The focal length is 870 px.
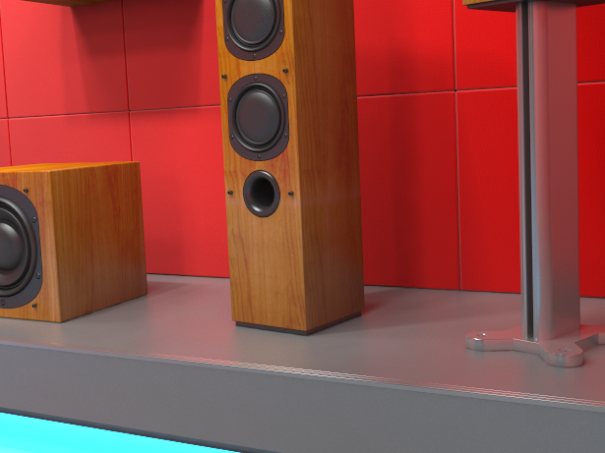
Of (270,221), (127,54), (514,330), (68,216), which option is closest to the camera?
(514,330)

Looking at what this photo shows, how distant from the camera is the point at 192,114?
8.23 feet

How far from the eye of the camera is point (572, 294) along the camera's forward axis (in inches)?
66.4

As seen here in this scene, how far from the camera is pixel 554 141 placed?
5.29 ft

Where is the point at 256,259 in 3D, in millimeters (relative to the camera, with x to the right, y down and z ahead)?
(-100, 72, 1871)

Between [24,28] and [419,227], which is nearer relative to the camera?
[419,227]

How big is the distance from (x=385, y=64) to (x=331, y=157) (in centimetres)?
48

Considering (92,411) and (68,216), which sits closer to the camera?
(92,411)

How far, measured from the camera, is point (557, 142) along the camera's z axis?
1.62 meters

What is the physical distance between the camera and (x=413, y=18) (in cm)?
219

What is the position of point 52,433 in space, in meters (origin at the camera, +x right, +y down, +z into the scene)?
(-0.58, 0.48, 2.01)

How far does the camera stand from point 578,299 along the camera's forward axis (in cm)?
170

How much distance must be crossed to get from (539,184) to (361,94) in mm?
771

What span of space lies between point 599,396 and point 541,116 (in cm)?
51

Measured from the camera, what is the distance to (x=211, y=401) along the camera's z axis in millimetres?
1644

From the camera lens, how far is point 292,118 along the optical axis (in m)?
1.77

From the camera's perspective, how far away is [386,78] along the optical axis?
88.2 inches

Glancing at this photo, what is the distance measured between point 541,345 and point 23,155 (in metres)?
1.86

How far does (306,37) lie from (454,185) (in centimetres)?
63

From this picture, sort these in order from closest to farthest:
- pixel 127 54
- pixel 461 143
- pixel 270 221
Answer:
pixel 270 221 < pixel 461 143 < pixel 127 54

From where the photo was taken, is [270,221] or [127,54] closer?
[270,221]

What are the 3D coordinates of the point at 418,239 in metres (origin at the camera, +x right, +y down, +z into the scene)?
(0.30, 0.03, 2.26)

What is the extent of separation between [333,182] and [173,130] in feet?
2.70
